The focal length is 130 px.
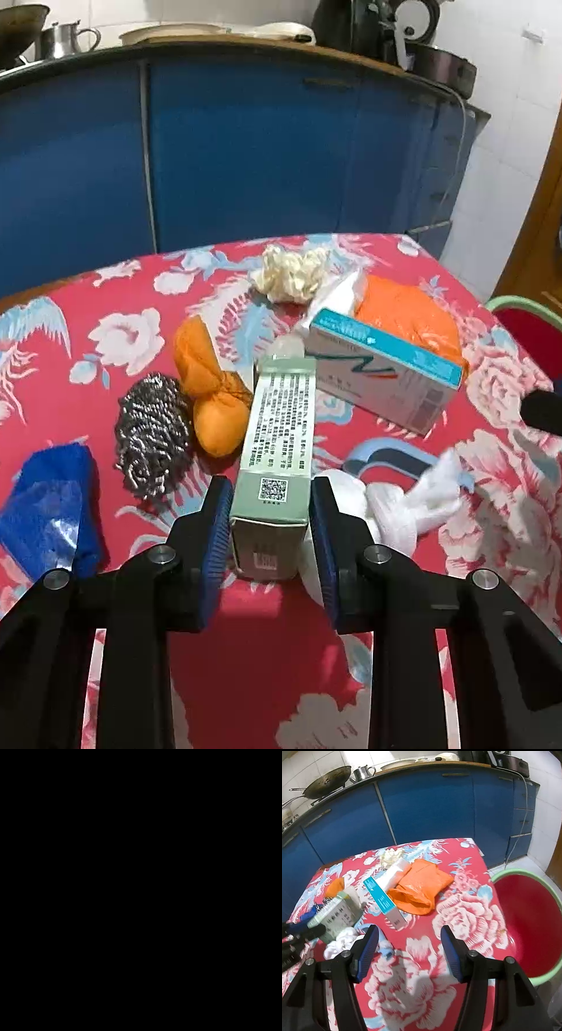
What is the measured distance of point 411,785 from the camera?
42.9cm

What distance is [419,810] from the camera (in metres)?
0.524

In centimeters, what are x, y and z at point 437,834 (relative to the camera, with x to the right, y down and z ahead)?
(8.8, -29.4, 64.7)

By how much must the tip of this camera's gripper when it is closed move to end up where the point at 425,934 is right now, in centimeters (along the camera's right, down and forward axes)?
(1.6, 2.3, 5.5)

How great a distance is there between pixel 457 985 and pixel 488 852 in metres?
0.940

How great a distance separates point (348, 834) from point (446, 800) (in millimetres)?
483

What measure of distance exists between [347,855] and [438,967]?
0.623m

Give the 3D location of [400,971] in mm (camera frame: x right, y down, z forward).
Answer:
(-26, 107, 152)

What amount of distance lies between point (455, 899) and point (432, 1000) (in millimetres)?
156

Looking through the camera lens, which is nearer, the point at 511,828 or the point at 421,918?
the point at 421,918

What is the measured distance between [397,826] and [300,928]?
0.555 metres

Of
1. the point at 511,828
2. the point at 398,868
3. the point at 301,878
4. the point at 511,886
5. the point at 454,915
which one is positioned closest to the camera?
the point at 454,915

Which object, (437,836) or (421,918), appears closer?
(421,918)

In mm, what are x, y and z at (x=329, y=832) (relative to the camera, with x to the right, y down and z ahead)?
(-407, -268, 441)

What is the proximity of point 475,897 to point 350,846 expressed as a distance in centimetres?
57.7

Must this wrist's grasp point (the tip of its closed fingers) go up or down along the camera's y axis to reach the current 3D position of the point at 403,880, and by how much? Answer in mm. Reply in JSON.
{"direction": "up", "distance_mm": 58}

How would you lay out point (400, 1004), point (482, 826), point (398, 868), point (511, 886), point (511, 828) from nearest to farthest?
1. point (400, 1004)
2. point (398, 868)
3. point (511, 886)
4. point (482, 826)
5. point (511, 828)

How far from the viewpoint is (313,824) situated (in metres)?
0.378

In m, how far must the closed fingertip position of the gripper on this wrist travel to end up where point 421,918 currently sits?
0.075

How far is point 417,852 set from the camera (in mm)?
325

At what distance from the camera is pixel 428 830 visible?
61.5 centimetres

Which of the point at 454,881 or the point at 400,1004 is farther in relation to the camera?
the point at 454,881

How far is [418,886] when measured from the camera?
21.7 cm

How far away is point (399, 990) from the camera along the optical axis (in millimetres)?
134

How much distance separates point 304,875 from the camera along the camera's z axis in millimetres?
507

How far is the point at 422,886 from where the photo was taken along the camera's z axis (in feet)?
0.703

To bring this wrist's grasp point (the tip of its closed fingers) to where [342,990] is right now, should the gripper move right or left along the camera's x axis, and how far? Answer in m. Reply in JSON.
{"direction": "left", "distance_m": 0.027}
